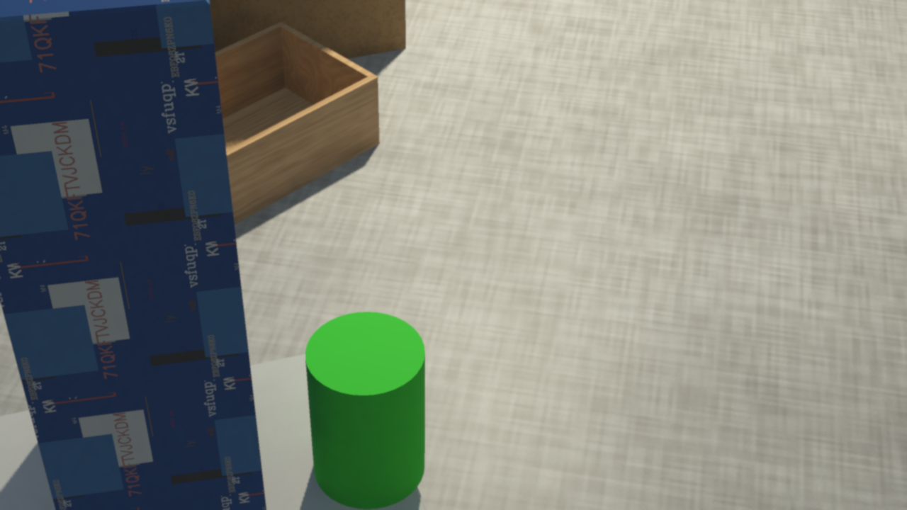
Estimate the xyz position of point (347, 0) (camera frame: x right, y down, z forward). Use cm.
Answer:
(-6.4, -15.3, 82.5)

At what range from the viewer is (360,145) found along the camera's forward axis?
770 mm

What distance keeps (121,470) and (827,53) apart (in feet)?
1.929

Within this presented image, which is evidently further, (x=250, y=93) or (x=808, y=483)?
(x=250, y=93)

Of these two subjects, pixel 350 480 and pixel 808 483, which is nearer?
pixel 350 480

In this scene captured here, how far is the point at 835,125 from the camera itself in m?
0.803

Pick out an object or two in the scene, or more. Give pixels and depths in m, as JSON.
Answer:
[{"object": "cylinder", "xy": [367, 409], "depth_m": 0.427}]

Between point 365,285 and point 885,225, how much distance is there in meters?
0.279

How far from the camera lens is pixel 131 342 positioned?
0.391 metres

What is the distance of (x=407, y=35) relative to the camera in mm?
873

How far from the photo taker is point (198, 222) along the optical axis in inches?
14.49

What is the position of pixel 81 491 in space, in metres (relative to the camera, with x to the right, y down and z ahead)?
(-0.115, 0.073, 0.426)

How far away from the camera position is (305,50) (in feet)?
2.577

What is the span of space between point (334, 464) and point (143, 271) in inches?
4.23

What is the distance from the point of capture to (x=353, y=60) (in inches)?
33.44

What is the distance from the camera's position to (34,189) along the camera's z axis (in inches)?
13.83

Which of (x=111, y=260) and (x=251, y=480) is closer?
(x=111, y=260)

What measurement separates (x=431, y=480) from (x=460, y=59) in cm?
34.0
